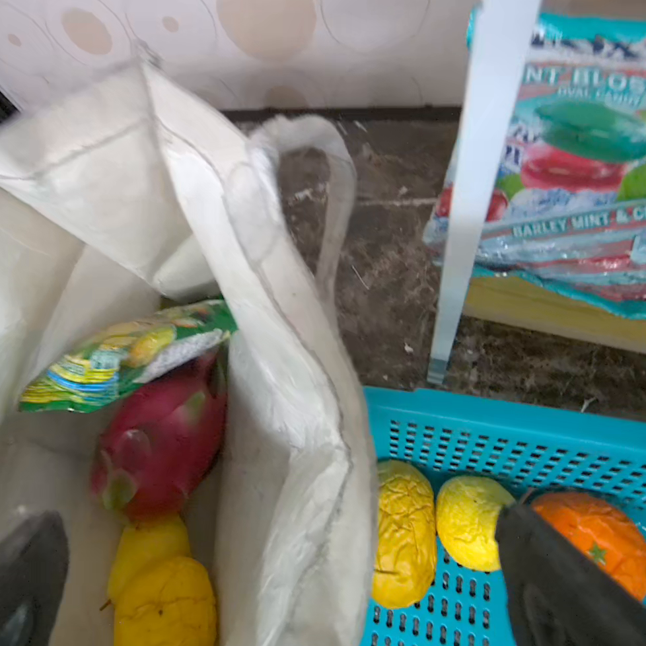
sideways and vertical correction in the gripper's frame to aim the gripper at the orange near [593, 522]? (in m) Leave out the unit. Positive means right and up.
0.189, -0.155
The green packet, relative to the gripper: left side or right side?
left
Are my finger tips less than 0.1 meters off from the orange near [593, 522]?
No.
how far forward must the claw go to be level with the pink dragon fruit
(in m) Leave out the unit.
0.175
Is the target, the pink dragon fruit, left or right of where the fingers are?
left
